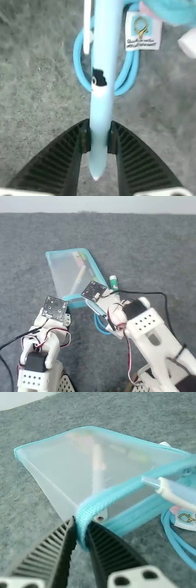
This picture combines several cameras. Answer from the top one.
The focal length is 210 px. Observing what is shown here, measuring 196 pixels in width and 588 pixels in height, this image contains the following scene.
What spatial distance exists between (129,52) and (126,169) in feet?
0.329

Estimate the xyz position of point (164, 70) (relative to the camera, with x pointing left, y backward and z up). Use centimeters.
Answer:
(-5.6, -17.3, 2.3)

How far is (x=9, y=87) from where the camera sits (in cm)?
17.9

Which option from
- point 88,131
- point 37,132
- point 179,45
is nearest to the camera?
point 88,131

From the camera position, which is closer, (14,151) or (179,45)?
(179,45)

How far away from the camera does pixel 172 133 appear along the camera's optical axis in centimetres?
19.0

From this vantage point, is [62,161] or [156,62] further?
[156,62]

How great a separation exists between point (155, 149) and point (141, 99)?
0.051 meters

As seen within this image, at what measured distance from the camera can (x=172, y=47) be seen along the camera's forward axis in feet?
0.550

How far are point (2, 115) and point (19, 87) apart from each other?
0.030m

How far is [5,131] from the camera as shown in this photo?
19.0 centimetres

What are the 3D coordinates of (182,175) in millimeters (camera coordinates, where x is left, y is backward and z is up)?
(-82, -203, -76)

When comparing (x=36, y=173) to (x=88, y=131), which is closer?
(x=36, y=173)

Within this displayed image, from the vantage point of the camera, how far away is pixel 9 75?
0.176 m

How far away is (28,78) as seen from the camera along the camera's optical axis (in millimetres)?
176

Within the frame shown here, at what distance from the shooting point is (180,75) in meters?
0.174

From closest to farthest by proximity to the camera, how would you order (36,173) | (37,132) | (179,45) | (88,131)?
(36,173) < (88,131) < (179,45) < (37,132)

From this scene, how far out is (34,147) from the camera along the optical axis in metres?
0.196

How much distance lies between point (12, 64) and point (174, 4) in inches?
5.06

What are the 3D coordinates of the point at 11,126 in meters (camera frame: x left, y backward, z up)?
(0.074, -0.189, -0.024)

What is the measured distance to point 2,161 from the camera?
0.199m

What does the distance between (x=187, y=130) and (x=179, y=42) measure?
0.263ft

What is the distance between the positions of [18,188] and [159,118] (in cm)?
13.6
